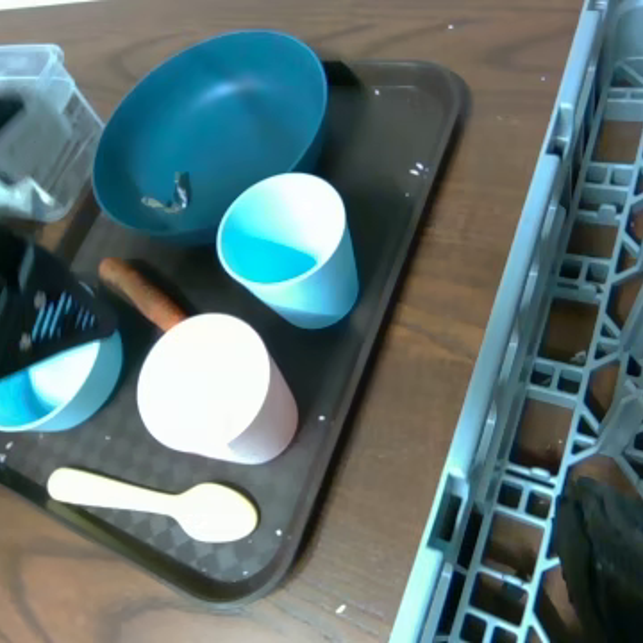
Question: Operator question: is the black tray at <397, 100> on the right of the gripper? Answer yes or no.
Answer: yes

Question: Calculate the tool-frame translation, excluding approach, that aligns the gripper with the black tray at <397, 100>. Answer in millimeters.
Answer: right 104, up 39

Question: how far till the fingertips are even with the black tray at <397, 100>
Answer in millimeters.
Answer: 406

